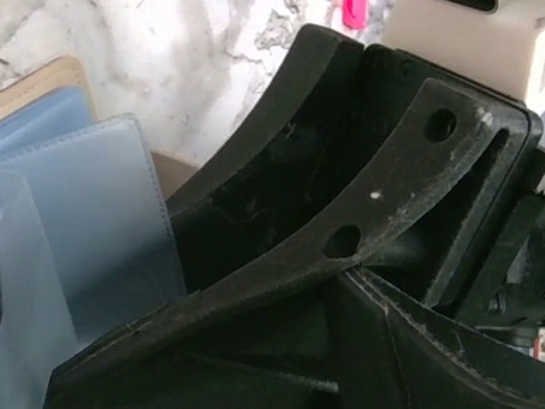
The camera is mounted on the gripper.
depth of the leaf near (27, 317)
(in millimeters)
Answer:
Looks like 156 mm.
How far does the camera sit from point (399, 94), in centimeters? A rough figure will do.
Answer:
It's roughly 17 cm from the lens.
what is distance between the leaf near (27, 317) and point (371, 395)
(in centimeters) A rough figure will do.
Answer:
Around 9 cm, point to point.
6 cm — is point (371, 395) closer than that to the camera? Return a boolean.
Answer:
false
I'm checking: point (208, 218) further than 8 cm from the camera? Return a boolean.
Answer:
true
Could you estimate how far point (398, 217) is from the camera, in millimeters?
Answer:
Roughly 135 mm.
